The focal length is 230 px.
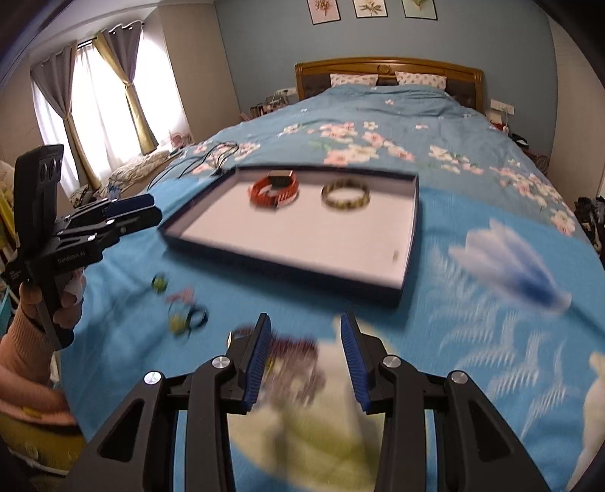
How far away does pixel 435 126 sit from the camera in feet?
2.713

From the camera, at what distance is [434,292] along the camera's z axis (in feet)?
0.561

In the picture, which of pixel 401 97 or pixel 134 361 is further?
pixel 401 97

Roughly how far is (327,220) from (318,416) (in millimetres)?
201

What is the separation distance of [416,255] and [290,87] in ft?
8.609

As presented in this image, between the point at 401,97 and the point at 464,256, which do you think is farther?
the point at 401,97

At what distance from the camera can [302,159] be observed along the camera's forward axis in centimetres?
53.6

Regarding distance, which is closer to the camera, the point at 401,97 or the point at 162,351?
the point at 162,351

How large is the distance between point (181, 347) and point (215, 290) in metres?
0.065

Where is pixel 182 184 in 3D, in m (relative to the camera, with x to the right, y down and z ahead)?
(-0.272, -0.173, 0.450)

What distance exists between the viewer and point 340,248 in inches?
8.88

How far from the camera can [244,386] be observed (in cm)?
6.8

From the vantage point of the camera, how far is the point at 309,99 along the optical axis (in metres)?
1.498

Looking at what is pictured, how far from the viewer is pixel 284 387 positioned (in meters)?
0.140

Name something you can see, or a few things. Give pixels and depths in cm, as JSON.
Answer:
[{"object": "blue cloth", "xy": [473, 303], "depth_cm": 15.4}]

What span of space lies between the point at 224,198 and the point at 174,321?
23.1 centimetres

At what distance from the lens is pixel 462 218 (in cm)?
22.4

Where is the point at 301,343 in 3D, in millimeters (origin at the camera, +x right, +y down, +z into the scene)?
(-2, 58, 162)
